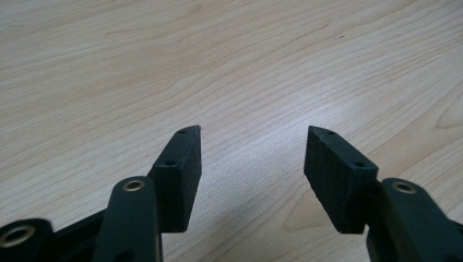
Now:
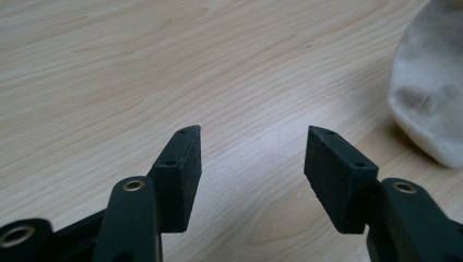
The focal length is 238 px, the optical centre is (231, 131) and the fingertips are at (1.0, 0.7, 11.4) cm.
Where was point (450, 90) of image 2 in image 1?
out of view
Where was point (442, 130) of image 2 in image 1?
out of view
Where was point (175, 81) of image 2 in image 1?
[206, 66]
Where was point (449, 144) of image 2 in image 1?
out of view
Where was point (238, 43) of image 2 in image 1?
[269, 31]
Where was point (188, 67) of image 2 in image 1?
[219, 52]
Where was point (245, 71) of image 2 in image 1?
[277, 59]
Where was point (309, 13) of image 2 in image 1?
[342, 3]
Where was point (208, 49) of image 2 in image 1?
[238, 36]
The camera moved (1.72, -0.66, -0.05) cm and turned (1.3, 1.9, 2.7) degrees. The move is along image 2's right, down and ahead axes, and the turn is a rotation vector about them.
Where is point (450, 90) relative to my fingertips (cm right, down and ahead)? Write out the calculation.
In image 1: out of view, so can't triangulate
Estimated depth ≈ 14.9 cm
Right of the camera ≈ 13.9 cm
Down from the camera ≈ -2.6 cm
Offset = (right, down, depth) − fingertips = (13.9, -2.6, 14.9) − (1.0, 0.7, 11.4) = (12.9, -3.3, 3.5) cm
Between the fingers? no
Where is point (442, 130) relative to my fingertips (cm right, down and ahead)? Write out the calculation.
In image 1: out of view, so can't triangulate
Estimated depth ≈ 15.3 cm
Right of the camera = (x − centre x) × depth ÷ focal length = (442 − 231) × 15.3 ÷ 238 = 13.6 cm
Down from the camera = (y − centre y) × depth ÷ focal length = (130 − 131) × 15.3 ÷ 238 = -0.1 cm
Offset = (right, down, depth) − fingertips = (13.6, -0.1, 15.3) − (1.0, 0.7, 11.4) = (12.6, -0.8, 3.9) cm
Between the fingers? no
